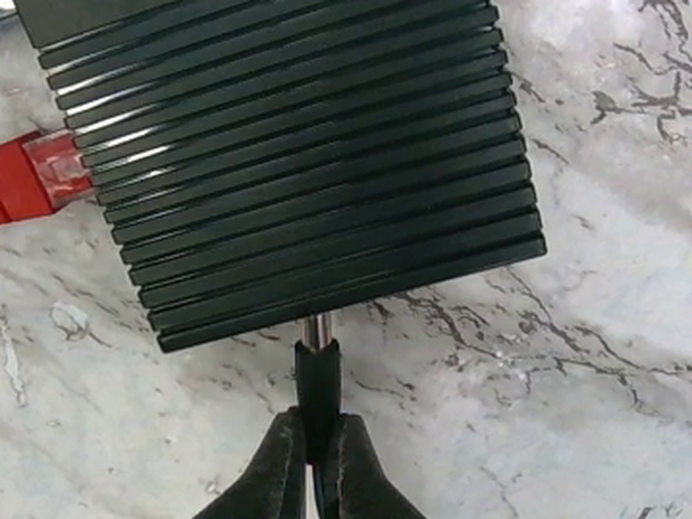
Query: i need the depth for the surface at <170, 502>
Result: Around 170 mm
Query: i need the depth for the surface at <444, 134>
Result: Around 113 mm
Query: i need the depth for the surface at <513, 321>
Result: Around 151 mm
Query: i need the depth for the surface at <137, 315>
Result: Around 154 mm
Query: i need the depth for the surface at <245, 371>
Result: Around 157 mm
